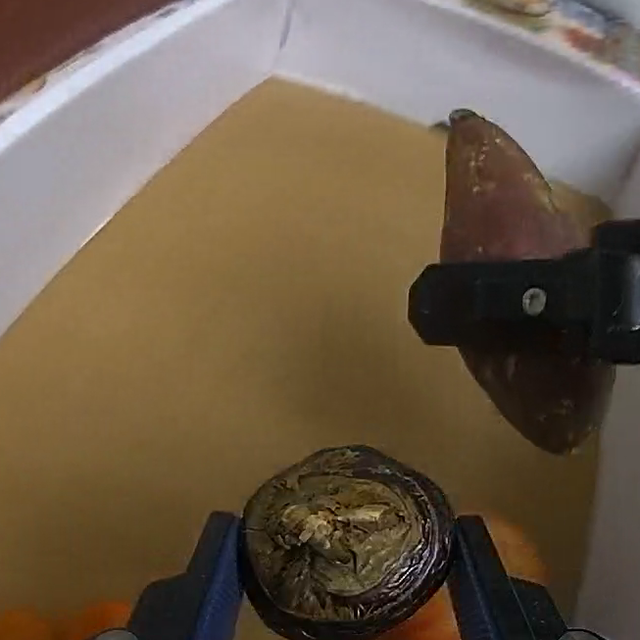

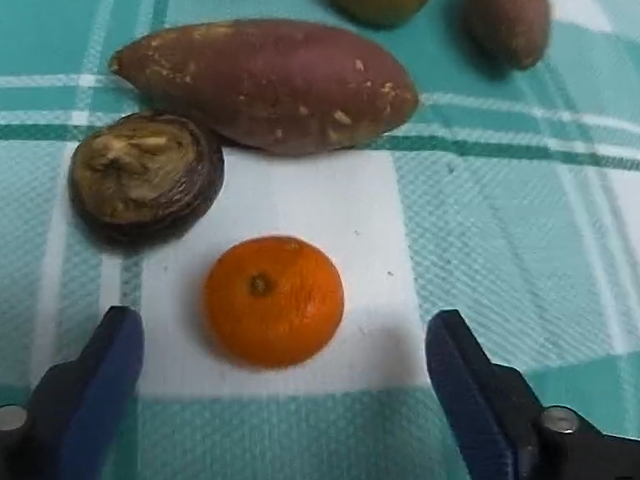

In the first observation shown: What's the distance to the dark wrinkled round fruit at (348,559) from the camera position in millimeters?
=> The dark wrinkled round fruit at (348,559) has a depth from the camera of 99 mm.
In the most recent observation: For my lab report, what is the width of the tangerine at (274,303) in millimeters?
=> The tangerine at (274,303) measures 34 mm across.
